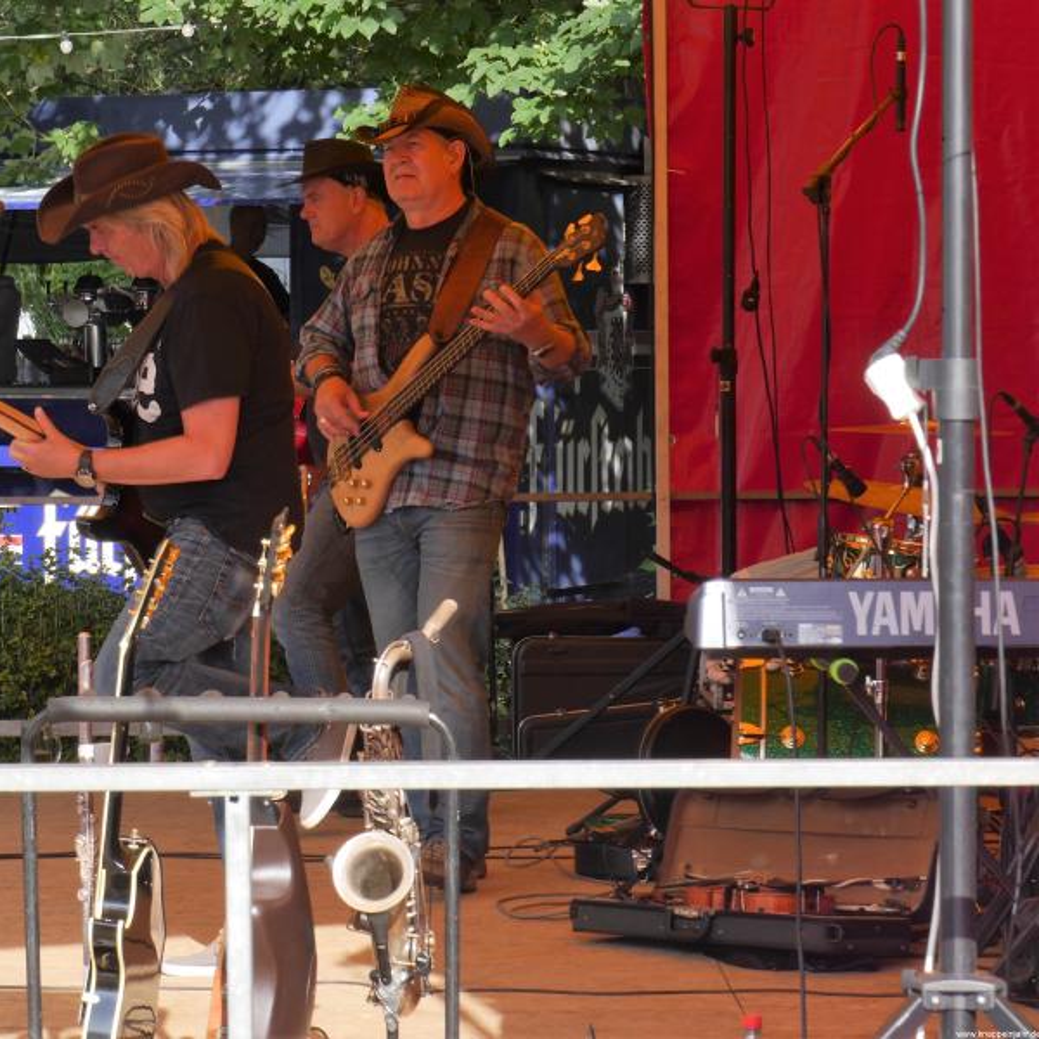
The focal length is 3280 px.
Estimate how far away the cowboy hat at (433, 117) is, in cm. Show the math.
Edge pixels: (358, 127), (492, 150)
Actual size ~ 31.3 cm
Apparent size = sqrt((492 - 358)**2 + (150 - 127)**2) = 136 px
Depth = focal length * actual size / apparent size = 3280 * 31.3 / 136 = 754.9 cm
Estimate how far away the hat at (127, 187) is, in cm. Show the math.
Edge pixels: (38, 232), (214, 174)
Actual size ~ 35.6 cm
Apparent size = sqrt((214 - 38)**2 + (232 - 174)**2) = 185 px
Depth = focal length * actual size / apparent size = 3280 * 35.6 / 185 = 631.2 cm
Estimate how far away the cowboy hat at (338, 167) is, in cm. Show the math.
Edge pixels: (301, 160), (383, 178)
Actual size ~ 21.8 cm
Apparent size = sqrt((383 - 301)**2 + (178 - 160)**2) = 84 px
Depth = focal length * actual size / apparent size = 3280 * 21.8 / 84 = 851.2 cm
